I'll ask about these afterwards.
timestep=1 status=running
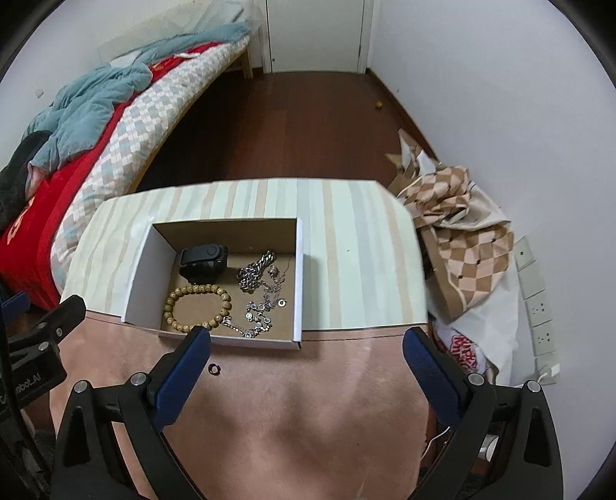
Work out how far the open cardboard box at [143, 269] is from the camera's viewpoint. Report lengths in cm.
20.9 centimeters
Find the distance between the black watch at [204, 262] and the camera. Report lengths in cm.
22.6 centimeters
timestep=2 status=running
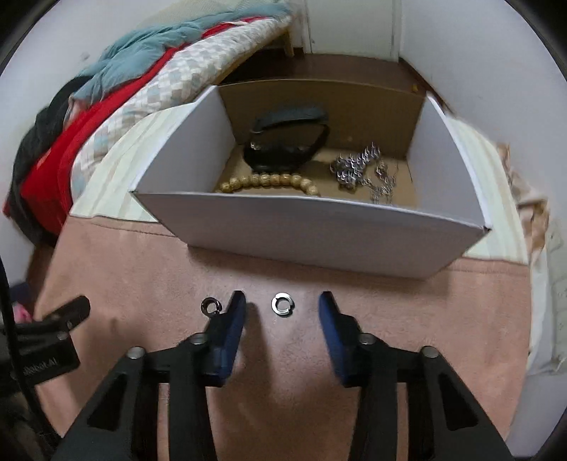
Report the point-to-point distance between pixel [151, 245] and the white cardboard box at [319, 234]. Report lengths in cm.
13.0 centimeters
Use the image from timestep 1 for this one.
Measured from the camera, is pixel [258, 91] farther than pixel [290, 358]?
Yes
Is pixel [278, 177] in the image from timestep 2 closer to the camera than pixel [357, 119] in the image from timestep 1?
Yes
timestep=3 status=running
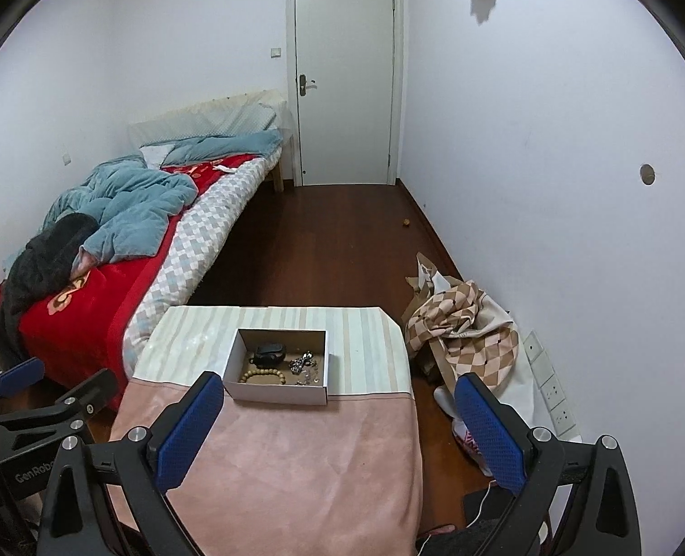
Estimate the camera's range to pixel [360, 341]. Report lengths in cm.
55.3 centimeters
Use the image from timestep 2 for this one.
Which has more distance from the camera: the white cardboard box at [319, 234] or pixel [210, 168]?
Pixel [210, 168]
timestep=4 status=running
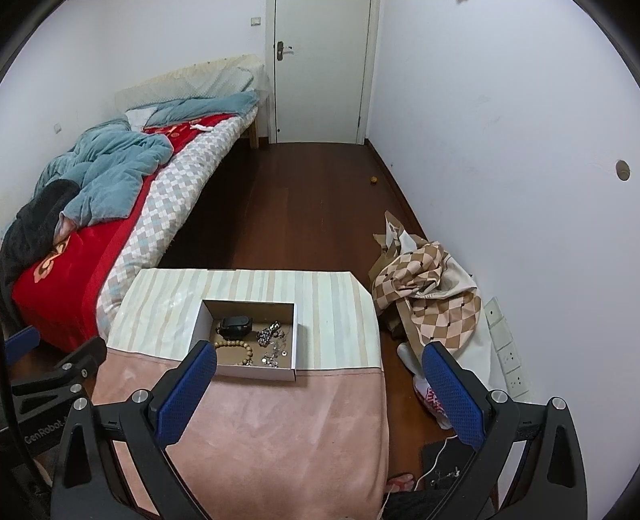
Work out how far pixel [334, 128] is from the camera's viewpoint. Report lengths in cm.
209.4 centimeters
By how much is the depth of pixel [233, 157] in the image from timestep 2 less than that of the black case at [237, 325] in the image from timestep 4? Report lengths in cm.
20.5 centimeters
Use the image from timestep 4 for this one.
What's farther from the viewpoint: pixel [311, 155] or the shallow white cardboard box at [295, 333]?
Pixel [311, 155]
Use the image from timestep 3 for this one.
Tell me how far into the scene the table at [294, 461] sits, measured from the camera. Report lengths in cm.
36.1 centimeters
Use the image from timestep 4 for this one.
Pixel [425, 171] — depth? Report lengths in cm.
114.5 centimeters
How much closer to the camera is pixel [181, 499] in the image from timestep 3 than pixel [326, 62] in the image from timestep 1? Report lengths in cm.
124.3 centimeters
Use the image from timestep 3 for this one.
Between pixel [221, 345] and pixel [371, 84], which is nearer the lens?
Pixel [221, 345]
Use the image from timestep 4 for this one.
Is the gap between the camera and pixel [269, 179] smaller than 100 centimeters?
No
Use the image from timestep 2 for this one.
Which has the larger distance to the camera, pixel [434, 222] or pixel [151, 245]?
Pixel [151, 245]
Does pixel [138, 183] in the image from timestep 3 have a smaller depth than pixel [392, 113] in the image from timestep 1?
Yes
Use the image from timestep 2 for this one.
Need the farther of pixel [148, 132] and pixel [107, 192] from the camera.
Pixel [148, 132]
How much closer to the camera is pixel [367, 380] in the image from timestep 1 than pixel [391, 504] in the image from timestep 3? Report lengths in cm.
8.9 centimeters
